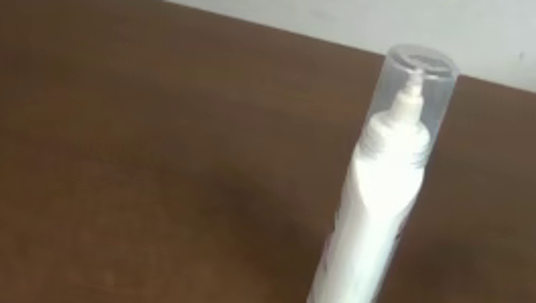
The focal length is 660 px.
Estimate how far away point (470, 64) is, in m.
0.631
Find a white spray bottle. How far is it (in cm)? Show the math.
Pixel: (419, 74)
Edges: (344, 187), (409, 209)
Size in pixels = sqrt((409 - 344)**2 + (209 - 187)**2) = 69 px
Actual size ~ 2.8 cm
Depth = focal length * actual size / size in pixels = 660 * 2.8 / 69 = 26.8 cm
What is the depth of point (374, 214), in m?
0.267
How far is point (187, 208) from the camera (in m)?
0.379
